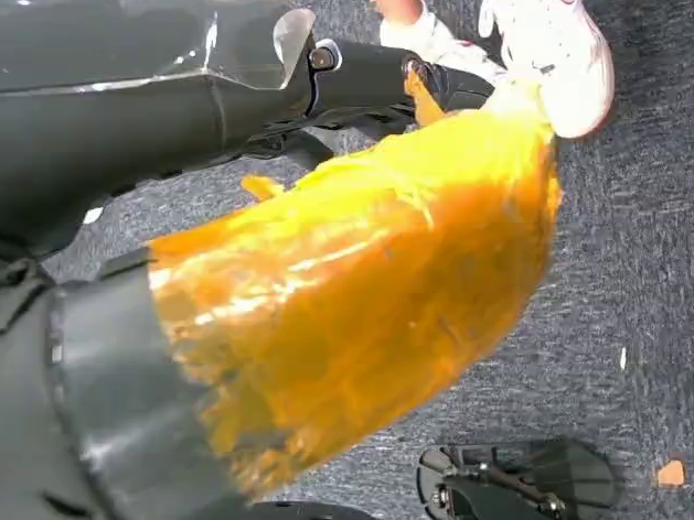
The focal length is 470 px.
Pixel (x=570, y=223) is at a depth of 63.7 cm.
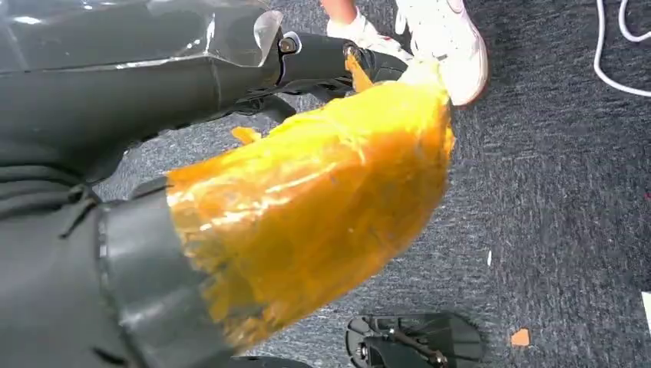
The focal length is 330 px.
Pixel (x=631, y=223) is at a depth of 53.0 cm.
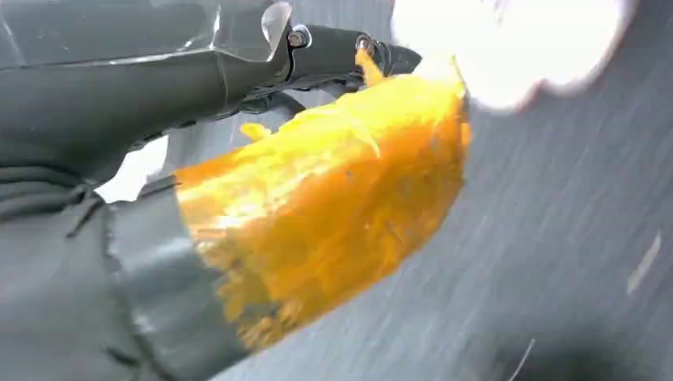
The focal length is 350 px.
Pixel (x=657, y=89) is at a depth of 49.1 cm.
